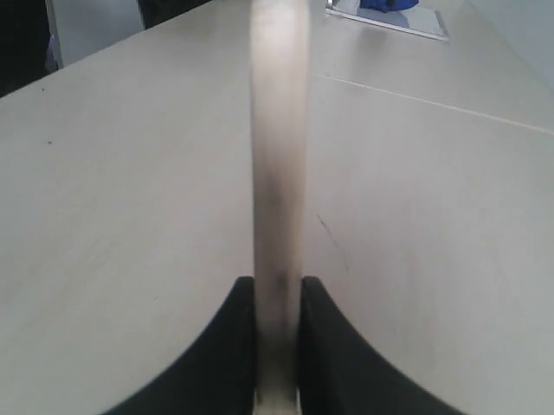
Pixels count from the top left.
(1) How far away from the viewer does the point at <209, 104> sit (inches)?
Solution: 19.7 inches
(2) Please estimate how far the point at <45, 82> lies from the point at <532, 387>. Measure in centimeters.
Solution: 52.0 centimeters
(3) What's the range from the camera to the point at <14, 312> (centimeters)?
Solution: 24.4 centimeters
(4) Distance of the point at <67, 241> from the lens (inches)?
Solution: 11.5 inches
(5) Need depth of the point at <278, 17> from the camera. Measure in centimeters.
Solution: 7.1 centimeters
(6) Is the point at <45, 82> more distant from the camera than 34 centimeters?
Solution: Yep
